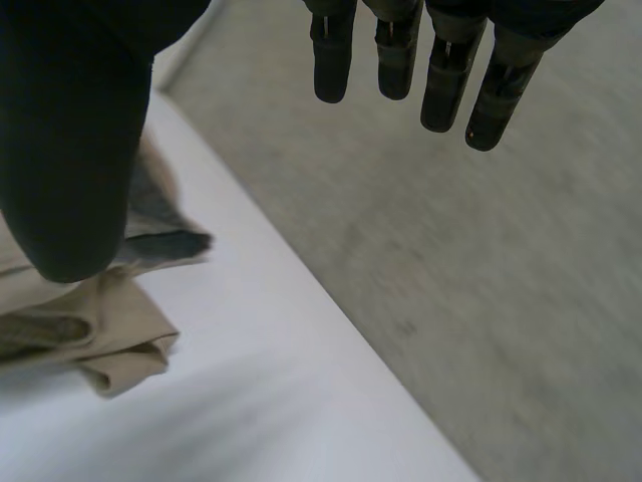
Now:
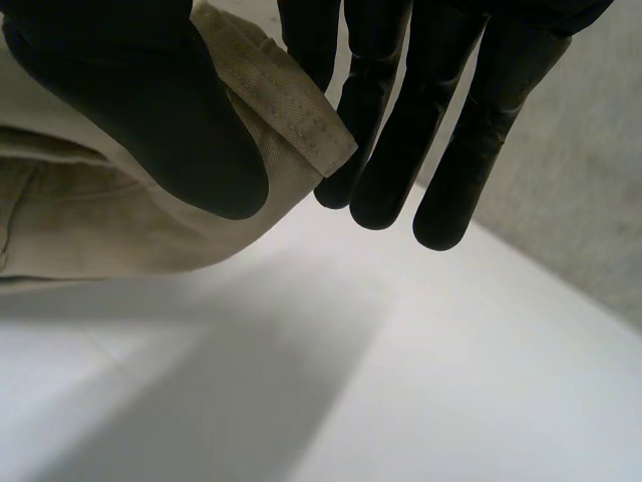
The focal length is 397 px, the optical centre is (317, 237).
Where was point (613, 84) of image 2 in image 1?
[529, 314]
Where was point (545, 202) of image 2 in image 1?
[457, 394]
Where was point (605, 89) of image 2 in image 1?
[522, 316]
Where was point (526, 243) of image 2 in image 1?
[434, 427]
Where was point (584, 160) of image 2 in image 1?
[496, 369]
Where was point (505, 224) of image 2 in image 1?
[419, 401]
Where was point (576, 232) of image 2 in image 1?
[478, 433]
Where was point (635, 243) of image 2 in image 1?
[527, 464]
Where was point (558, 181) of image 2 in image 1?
[472, 379]
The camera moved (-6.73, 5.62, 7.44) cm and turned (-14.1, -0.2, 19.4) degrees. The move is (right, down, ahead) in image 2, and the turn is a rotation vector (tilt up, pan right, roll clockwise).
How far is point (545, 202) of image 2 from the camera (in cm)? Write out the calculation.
Match in image 1: (457, 394)
Lens distortion: small
Corrected for the turn = (457, 394) rotated by (14.1, 0.2, -19.4) degrees = (478, 239)
Parallax in x = 478 - 545 = -67 px
Pixels from centre = 478 - 317 = 161 px
Depth = (focal length * move right - pixels from centre * move ahead) / parallax = (397 * (-6.73) - 161 * 7.44) / (-67) = (-2671.81 - 1197.84) / (-67) = -3869.65 / (-67) = 57.8 cm
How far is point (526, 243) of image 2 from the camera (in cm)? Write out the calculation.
Match in image 1: (434, 427)
Lens distortion: small
Corrected for the turn = (434, 427) rotated by (14.1, 0.2, -19.4) degrees = (464, 274)
Parallax in x = 464 - 526 = -62 px
Pixels from centre = 464 - 317 = 147 px
Depth = (focal length * move right - pixels from centre * move ahead) / parallax = (397 * (-6.73) - 147 * 7.44) / (-62) = (-2671.81 - 1093.68) / (-62) = -3765.49 / (-62) = 60.7 cm
